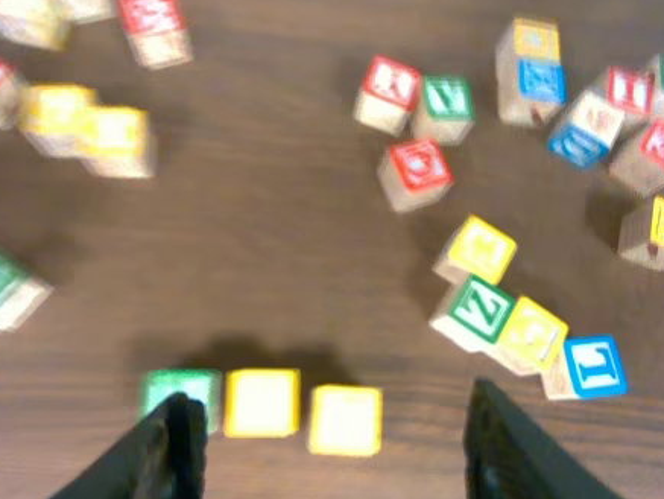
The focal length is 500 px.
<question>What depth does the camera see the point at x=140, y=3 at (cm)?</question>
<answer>Approximately 31.2 centimeters</answer>
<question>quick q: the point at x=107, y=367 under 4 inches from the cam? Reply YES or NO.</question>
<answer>NO</answer>
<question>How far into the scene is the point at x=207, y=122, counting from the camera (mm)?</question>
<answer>Approximately 324 millimeters</answer>
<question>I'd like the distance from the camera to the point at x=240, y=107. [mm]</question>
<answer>Approximately 330 millimeters</answer>
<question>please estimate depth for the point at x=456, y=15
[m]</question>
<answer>Approximately 0.378 meters</answer>
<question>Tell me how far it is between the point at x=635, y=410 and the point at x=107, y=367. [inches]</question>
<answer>Approximately 12.0 inches</answer>
